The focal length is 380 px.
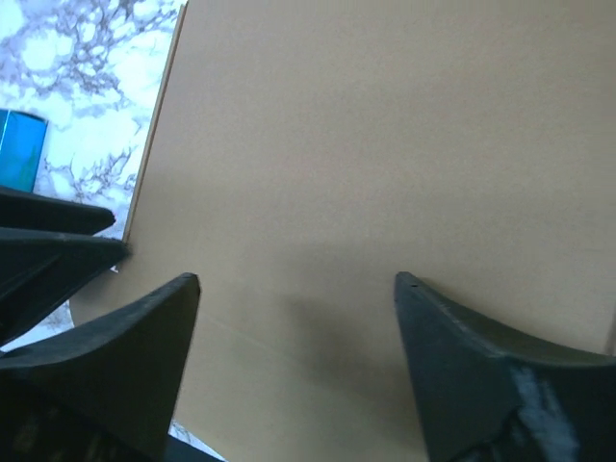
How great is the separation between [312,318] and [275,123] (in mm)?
100

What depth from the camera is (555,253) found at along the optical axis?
0.13 m

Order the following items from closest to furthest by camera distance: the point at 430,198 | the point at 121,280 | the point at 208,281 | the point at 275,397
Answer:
the point at 430,198, the point at 275,397, the point at 208,281, the point at 121,280

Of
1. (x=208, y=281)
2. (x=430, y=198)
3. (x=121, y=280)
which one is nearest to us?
(x=430, y=198)

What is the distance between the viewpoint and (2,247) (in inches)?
7.58

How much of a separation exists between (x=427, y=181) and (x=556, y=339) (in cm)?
7.2

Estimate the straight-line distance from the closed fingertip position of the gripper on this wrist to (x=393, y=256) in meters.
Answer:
0.04

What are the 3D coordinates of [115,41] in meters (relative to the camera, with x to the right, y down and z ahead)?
(-0.198, -0.193, 0.377)

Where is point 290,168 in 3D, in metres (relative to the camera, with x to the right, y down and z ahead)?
(-0.010, -0.032, 0.187)

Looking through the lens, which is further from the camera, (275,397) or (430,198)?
(275,397)

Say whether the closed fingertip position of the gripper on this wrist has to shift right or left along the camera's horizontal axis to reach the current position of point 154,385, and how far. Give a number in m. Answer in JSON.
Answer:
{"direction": "left", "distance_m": 0.039}

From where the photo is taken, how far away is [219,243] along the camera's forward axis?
20.5 centimetres

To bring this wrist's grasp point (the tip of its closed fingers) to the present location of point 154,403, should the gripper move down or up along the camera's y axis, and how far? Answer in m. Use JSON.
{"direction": "down", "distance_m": 0.030}

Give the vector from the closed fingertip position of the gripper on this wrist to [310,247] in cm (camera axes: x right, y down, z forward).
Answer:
(0.6, -1.3, 2.8)

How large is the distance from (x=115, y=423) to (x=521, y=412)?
8.5 cm

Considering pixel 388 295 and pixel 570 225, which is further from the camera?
pixel 388 295

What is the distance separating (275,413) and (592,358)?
144mm

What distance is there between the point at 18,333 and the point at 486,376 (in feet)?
0.79

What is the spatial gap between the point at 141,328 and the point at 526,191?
0.436 ft

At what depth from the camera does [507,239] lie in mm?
138

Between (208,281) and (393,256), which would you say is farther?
(208,281)

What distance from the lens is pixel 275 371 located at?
0.18m

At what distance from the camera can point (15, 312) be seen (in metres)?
0.21

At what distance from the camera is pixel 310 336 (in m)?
0.17

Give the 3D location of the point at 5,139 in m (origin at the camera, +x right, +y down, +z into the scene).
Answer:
(-0.320, -0.099, 0.392)

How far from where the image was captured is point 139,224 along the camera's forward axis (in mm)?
243

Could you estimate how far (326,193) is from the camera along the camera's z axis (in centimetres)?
17.5
